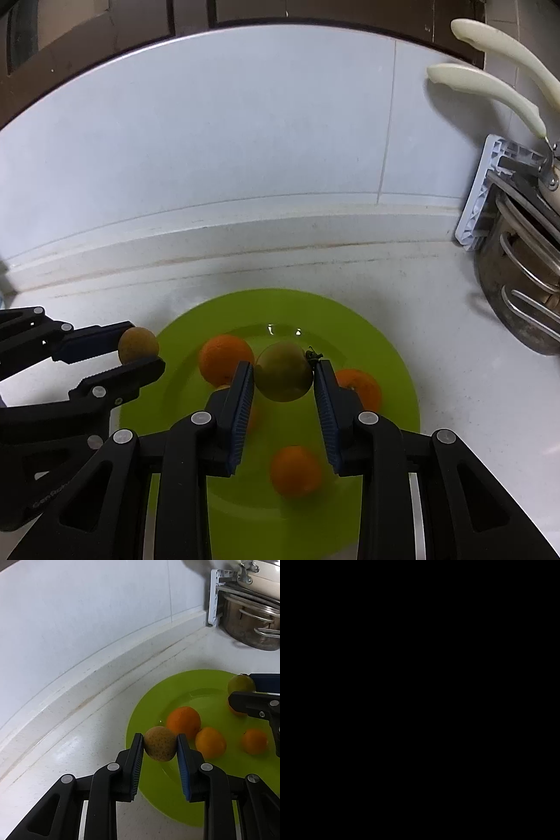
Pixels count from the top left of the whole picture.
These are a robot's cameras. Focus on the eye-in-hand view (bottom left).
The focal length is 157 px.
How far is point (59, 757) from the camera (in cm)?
18.2
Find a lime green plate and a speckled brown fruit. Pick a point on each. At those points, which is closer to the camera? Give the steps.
Lime green plate: pixel (170, 794), depth ~ 13.6 cm
Speckled brown fruit: pixel (159, 746), depth ~ 10.7 cm
Depths: 10.7 < 13.6
Answer: speckled brown fruit
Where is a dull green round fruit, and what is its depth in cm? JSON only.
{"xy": [240, 683], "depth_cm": 12.7}
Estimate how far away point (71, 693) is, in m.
0.213
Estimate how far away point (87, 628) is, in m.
0.193
